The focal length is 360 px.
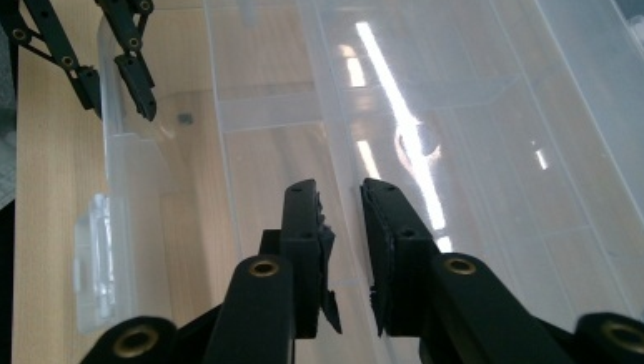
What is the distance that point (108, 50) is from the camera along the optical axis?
0.208 m

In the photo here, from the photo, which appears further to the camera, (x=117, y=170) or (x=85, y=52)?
(x=85, y=52)

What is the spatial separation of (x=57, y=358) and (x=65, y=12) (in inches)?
11.53

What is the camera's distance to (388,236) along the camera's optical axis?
0.079 meters

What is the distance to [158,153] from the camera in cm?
22.3

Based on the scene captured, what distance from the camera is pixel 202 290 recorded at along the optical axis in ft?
0.871

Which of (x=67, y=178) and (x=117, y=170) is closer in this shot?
(x=117, y=170)

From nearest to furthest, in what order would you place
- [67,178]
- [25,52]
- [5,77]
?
[67,178] → [25,52] → [5,77]

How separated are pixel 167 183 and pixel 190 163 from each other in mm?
25

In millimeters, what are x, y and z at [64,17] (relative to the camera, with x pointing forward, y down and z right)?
(319, -150, -234)

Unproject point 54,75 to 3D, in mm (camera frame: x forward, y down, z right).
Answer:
(298, -91, -228)

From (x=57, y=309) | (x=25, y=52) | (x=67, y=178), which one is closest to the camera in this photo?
(x=57, y=309)

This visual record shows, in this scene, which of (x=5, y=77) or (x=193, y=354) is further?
(x=5, y=77)

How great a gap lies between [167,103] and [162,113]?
0.42 inches

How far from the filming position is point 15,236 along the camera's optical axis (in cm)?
25.0

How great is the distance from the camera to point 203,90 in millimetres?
323

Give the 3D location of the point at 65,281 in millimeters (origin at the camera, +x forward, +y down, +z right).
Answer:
(248, 71, -182)

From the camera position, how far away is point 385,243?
0.260 ft

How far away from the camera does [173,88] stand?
317 mm

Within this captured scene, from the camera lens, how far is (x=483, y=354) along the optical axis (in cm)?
5.0

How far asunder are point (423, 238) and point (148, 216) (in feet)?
0.815

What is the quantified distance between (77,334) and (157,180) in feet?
0.397

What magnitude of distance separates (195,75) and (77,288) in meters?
0.204
